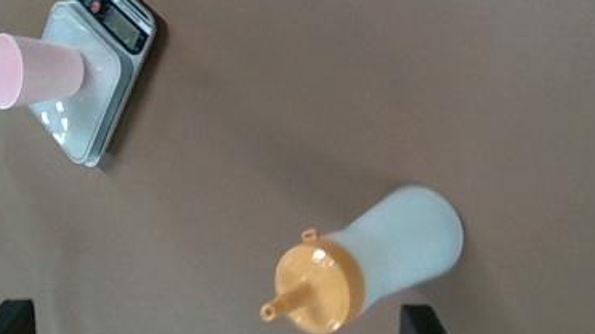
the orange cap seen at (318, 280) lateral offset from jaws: right 44mm
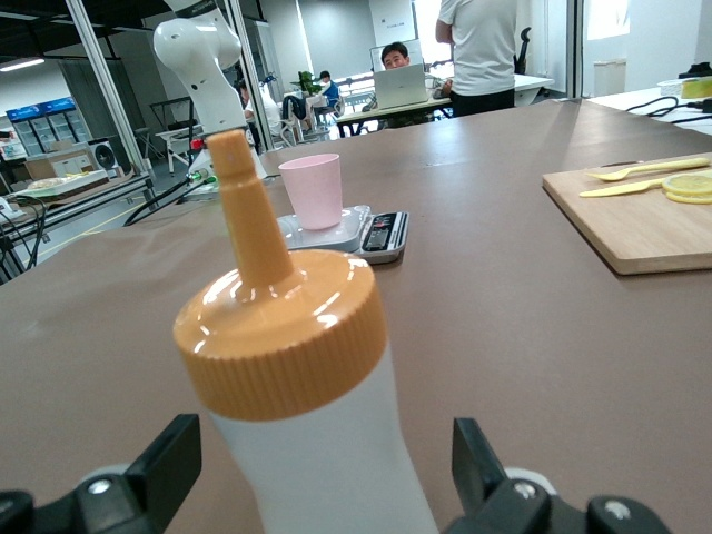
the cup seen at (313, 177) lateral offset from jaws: left 40mm
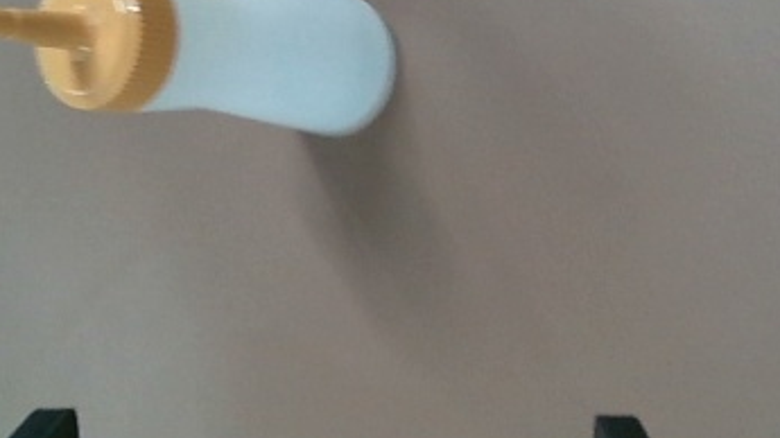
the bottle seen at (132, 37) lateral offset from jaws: left 77mm
